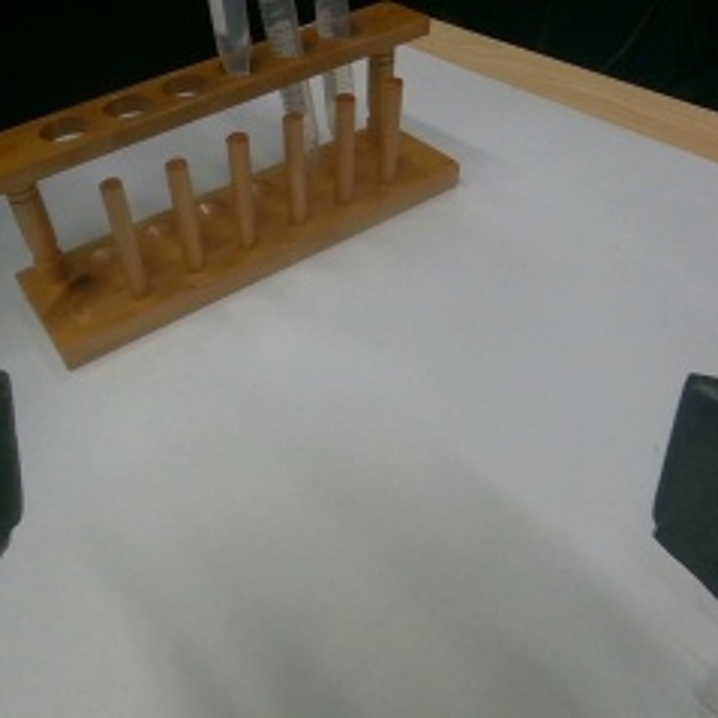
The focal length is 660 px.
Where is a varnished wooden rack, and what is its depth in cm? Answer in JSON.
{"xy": [112, 289], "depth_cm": 31.3}
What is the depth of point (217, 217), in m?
0.34
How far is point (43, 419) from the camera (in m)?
0.28
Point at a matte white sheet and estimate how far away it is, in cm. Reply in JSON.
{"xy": [334, 533], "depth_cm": 23.4}
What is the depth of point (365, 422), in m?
0.27
